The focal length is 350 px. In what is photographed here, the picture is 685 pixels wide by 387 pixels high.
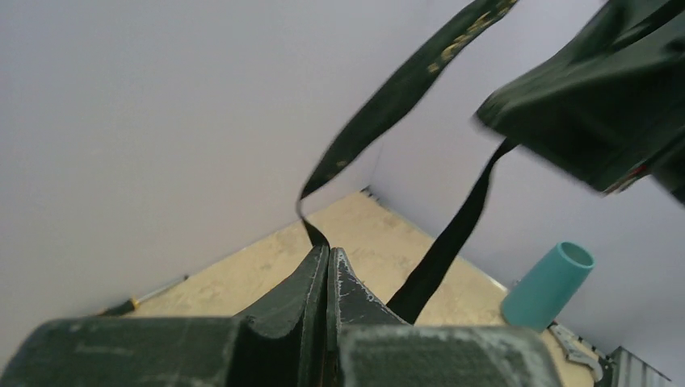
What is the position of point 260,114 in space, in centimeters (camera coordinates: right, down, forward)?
(-14.9, -14.0, 60.2)

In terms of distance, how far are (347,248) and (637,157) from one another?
2.316 ft

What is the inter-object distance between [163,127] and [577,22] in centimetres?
74.0

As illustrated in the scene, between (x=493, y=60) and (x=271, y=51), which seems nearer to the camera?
(x=271, y=51)

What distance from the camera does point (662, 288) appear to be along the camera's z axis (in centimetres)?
68.8

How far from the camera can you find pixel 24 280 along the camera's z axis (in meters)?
0.45

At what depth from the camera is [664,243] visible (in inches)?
26.14

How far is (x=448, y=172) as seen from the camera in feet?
2.99

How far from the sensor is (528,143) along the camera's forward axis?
0.15m

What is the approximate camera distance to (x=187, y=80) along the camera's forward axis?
0.47m

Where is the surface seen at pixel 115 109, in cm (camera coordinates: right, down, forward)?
(-28.2, -10.4, 42.1)

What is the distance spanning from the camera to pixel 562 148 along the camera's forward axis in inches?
6.13

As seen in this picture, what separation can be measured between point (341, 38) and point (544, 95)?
583 mm

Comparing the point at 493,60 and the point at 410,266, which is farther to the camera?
the point at 410,266

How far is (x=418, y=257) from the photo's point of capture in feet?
2.87

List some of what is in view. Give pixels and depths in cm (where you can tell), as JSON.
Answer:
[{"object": "vase", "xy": [551, 284], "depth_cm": 67.9}, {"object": "ribbon", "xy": [388, 109]}]

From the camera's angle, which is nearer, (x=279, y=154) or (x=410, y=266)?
(x=279, y=154)

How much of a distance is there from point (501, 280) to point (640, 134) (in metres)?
0.83
